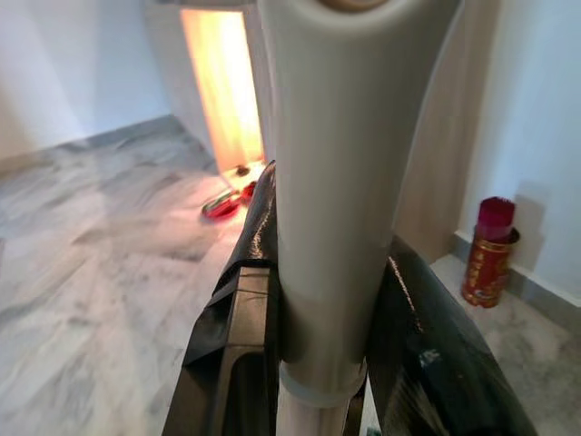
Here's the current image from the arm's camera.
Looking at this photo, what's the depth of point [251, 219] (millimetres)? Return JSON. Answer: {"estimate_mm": 89}
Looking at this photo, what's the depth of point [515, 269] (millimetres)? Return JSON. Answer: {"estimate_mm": 997}
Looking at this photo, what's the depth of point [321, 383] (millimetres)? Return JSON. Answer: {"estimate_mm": 86}
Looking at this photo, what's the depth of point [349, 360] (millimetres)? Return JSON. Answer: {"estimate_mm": 80}
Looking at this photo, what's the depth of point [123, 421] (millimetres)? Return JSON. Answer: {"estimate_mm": 863}
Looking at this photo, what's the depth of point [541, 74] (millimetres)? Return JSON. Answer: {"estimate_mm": 796}
